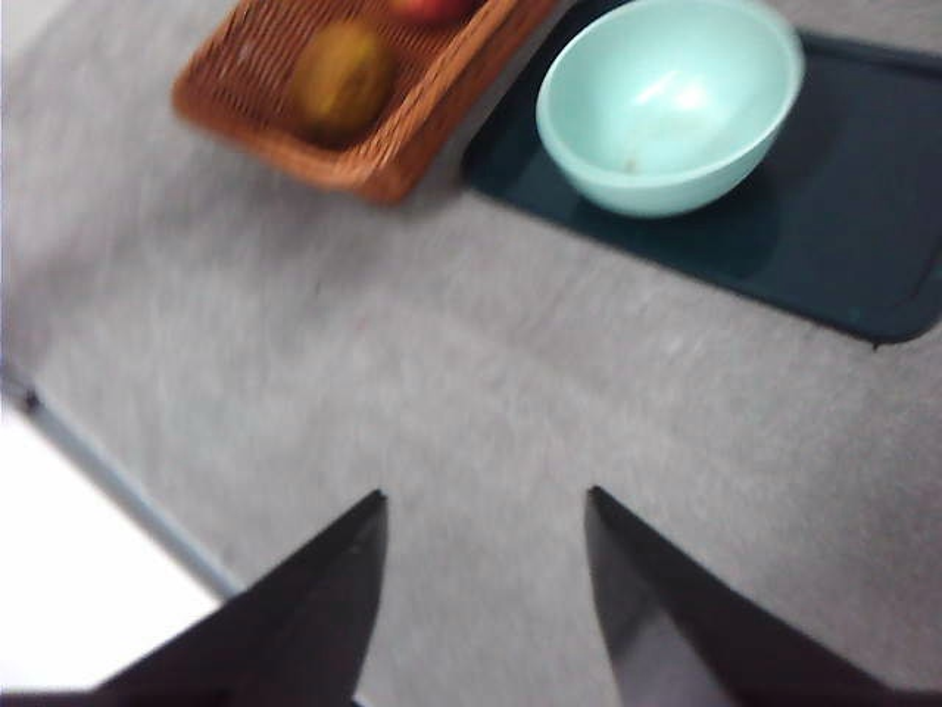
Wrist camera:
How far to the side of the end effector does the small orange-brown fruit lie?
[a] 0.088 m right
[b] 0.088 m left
b
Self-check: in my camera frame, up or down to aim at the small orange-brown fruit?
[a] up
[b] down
a
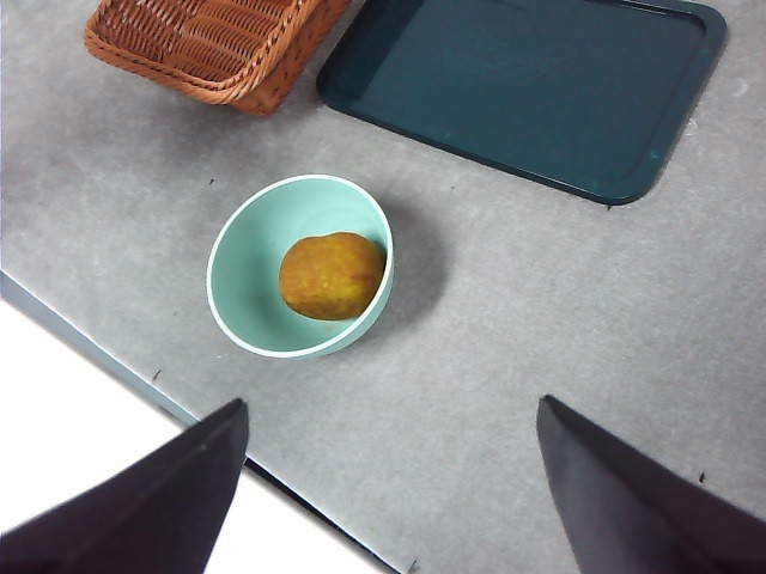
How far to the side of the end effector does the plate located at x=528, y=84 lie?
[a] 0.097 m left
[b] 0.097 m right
b
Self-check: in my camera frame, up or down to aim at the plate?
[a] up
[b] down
a
